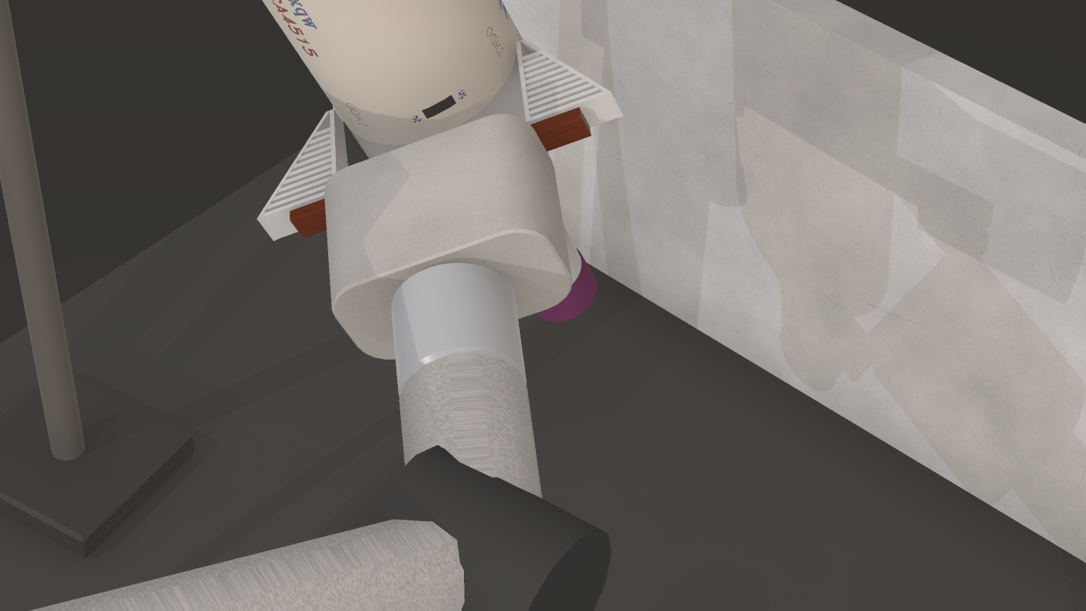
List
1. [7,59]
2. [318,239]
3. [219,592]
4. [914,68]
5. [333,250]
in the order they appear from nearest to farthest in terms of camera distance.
[219,592], [333,250], [7,59], [914,68], [318,239]

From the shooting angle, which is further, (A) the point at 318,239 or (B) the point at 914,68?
(A) the point at 318,239

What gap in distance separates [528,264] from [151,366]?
393mm

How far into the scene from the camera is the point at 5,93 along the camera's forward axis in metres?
0.888

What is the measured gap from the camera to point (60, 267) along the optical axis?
2.129 metres

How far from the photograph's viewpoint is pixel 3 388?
42.97 inches

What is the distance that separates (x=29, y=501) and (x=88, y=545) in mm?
36

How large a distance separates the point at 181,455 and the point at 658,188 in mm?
269

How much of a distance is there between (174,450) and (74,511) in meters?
0.058

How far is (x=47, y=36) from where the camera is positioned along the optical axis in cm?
239.6

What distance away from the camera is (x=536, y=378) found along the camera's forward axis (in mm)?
1106

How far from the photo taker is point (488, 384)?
724mm

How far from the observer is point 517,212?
2.485 ft

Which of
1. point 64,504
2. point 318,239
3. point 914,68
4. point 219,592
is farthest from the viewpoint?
point 318,239

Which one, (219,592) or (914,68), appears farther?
(914,68)

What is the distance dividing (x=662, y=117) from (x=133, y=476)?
30.5 centimetres

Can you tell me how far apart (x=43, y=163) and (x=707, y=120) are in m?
1.333

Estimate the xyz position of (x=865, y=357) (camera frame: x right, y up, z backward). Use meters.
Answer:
(0.155, -0.025, -1.058)

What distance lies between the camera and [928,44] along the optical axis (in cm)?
242.7

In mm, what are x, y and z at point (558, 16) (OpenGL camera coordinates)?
(8, 142, -1080)

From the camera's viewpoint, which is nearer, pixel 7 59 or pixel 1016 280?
pixel 7 59

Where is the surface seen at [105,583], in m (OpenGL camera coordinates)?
(-0.200, -0.127, -1.004)

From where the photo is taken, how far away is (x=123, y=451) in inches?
41.06
